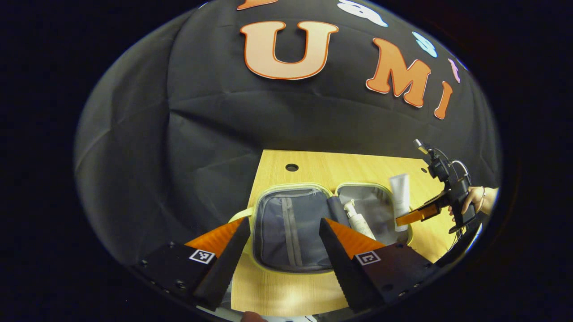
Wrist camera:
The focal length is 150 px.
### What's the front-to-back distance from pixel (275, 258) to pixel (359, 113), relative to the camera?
233 mm

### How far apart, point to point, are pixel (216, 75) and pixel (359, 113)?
578 mm

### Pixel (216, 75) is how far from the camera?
387 mm

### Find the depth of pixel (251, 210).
368 mm

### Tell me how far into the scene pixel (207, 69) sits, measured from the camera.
361 mm

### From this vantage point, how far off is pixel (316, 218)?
355 mm

